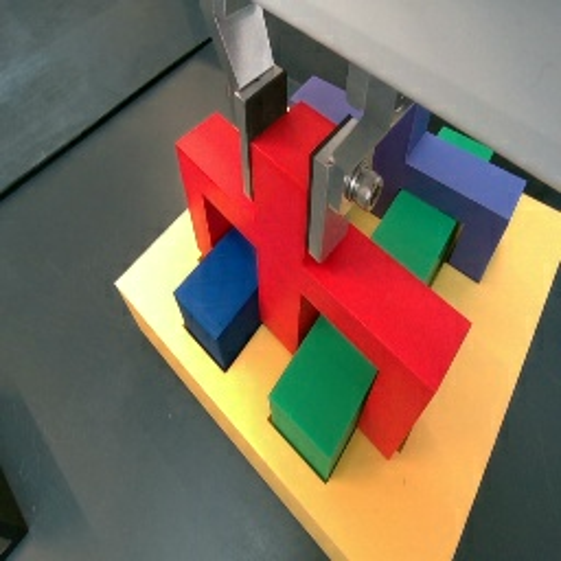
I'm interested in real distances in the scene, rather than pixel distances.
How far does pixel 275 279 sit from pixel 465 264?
130 mm

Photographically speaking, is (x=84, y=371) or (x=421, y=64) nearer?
(x=421, y=64)

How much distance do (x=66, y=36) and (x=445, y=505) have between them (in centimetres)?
50.6

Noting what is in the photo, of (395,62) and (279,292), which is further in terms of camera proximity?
(279,292)

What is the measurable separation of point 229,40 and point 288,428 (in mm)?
133

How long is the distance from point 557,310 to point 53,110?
0.521 m

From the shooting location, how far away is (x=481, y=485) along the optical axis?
0.215 meters

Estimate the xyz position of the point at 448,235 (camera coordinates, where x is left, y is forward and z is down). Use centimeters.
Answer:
(-10.4, 20.3, -2.0)

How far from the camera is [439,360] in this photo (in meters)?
0.130

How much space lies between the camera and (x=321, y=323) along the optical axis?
18.2 cm

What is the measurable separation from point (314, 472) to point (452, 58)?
0.156 m

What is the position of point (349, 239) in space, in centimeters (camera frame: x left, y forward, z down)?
(-3.4, 15.6, -1.4)

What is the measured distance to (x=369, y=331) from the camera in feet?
0.449

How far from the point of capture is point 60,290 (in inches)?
12.15

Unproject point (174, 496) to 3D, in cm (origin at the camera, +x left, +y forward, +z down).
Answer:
(6.6, 22.5, 10.7)

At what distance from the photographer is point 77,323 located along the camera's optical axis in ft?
0.956

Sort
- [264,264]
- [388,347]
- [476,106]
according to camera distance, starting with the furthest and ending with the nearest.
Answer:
[264,264] > [388,347] > [476,106]

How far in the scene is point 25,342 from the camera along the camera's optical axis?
0.938ft

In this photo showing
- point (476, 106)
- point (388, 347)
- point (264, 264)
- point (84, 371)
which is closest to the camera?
point (476, 106)

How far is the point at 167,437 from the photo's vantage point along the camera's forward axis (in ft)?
0.796

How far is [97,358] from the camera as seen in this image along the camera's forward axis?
275 mm

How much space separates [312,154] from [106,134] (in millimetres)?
378

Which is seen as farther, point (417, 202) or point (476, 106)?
point (417, 202)
